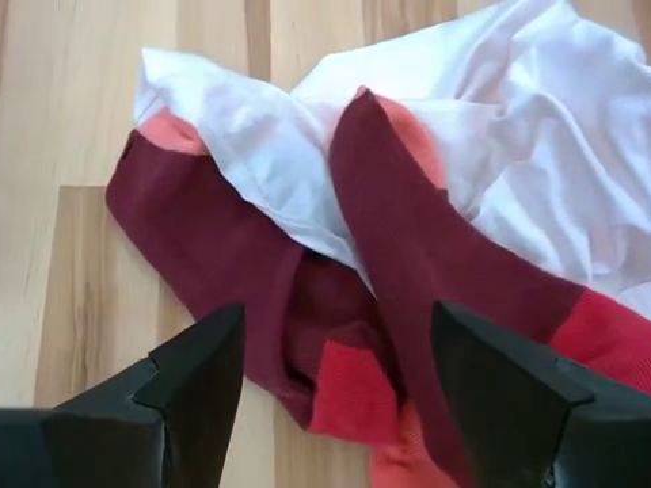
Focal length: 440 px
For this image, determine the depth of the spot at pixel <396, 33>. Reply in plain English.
Estimated at 0.208 metres.
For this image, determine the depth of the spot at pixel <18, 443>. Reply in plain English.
Estimated at 0.033 metres.
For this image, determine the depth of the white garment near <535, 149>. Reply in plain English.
Estimated at 0.155 metres.
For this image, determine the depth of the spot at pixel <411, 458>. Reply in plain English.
Estimated at 0.146 metres.
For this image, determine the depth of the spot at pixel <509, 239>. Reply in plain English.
Estimated at 0.160 metres.
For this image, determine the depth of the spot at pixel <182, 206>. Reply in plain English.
Estimated at 0.153 metres.
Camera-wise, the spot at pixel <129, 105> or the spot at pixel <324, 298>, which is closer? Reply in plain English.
the spot at pixel <324, 298>
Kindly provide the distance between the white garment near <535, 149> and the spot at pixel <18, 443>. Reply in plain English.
About 0.162 metres apart.
